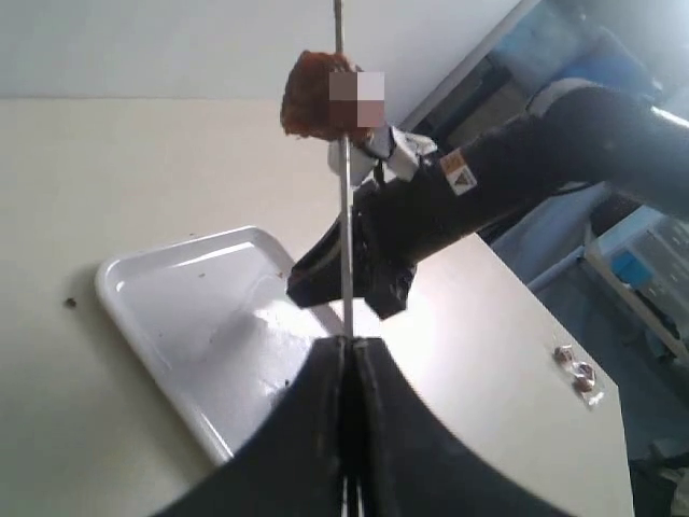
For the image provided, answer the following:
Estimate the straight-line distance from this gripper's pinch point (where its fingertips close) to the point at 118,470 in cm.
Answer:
20.6

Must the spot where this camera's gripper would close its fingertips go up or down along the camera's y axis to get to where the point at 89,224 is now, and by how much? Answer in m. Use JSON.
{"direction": "up", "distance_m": 0.038}

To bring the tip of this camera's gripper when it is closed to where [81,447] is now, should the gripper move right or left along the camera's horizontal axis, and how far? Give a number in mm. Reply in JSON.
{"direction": "left", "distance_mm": 130}

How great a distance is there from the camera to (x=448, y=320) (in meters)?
0.64

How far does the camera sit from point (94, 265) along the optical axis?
1.116ft

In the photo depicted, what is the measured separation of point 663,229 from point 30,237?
1753 millimetres

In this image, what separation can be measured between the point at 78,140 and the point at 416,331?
36.7 centimetres

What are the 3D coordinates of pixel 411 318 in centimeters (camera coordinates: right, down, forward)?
(7.6, 9.2, 58.2)

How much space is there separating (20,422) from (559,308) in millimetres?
1983

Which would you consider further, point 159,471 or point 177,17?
point 177,17

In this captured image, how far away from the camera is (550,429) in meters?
0.63

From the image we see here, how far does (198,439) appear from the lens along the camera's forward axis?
0.30 meters

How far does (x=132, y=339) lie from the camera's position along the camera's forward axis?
314 mm

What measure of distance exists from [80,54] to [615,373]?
6.588 feet

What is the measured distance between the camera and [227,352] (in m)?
0.36

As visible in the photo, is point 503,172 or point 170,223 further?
point 170,223

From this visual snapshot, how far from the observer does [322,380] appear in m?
0.09

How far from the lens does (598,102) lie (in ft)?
0.99

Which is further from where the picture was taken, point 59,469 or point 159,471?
point 159,471

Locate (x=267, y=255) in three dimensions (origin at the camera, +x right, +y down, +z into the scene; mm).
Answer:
(-67, 19, 471)

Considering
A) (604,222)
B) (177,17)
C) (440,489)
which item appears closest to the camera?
(440,489)

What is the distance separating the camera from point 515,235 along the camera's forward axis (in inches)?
91.32

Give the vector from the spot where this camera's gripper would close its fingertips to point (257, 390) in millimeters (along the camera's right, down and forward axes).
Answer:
(-59, 74, 241)

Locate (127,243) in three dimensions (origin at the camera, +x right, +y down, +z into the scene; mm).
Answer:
(-150, 7, 372)

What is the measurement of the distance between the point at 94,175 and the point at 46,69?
8.5cm

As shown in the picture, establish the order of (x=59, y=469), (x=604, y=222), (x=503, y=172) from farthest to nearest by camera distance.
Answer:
(x=604, y=222)
(x=503, y=172)
(x=59, y=469)

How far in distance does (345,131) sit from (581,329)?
6.747 ft
